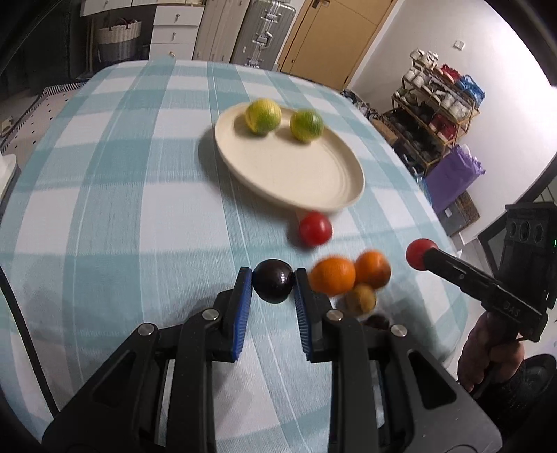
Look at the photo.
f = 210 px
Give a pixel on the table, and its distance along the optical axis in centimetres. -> 122,209, 18 centimetres
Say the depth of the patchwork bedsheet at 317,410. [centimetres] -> no patchwork bedsheet in this image
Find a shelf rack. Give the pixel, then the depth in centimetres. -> 438,109, 124 centimetres
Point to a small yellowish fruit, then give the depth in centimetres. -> 360,299, 18 centimetres
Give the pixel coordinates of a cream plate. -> 296,174
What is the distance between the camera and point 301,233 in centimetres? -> 22 centimetres
